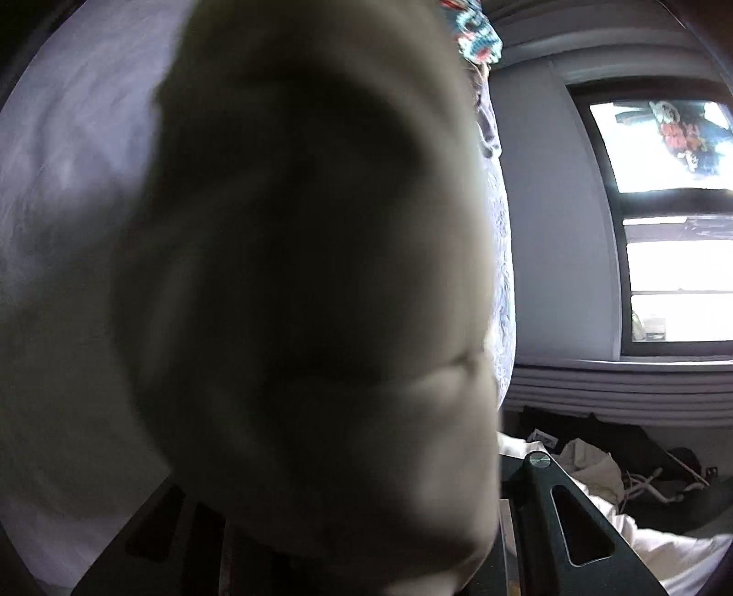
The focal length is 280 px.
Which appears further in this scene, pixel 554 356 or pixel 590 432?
pixel 554 356

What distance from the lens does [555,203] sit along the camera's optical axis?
0.94m

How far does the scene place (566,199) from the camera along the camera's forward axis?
89.6cm

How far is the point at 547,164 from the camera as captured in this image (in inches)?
36.61

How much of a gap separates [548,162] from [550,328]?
730 mm

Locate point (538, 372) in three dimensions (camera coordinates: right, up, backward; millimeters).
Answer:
(693, -249, -983)

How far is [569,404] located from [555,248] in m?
0.64

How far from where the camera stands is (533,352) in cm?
105.9

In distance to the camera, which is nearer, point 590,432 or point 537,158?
point 590,432

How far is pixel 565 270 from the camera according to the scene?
0.94m

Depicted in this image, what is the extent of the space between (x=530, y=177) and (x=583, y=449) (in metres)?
1.12

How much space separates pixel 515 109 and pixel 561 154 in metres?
0.34

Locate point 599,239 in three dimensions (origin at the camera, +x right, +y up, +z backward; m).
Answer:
(0.934, 0.293, -0.822)

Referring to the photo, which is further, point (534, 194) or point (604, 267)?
point (534, 194)

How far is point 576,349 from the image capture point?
2.992ft

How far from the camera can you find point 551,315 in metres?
0.99

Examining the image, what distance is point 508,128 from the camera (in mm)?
1027

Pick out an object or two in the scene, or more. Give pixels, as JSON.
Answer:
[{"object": "window", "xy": [677, 220]}, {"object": "jacket", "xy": [298, 274]}, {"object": "patterned cloth", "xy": [476, 32]}]
